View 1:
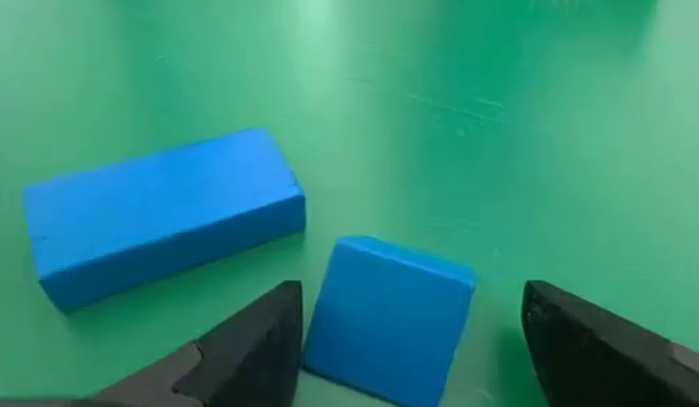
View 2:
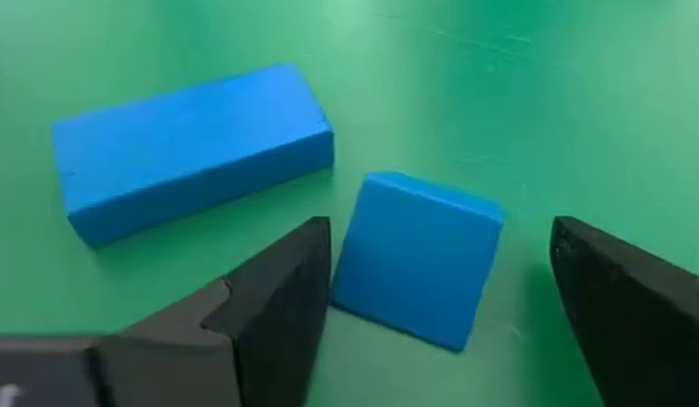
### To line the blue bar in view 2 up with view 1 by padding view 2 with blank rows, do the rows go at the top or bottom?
top

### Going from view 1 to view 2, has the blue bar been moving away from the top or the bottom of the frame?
the bottom

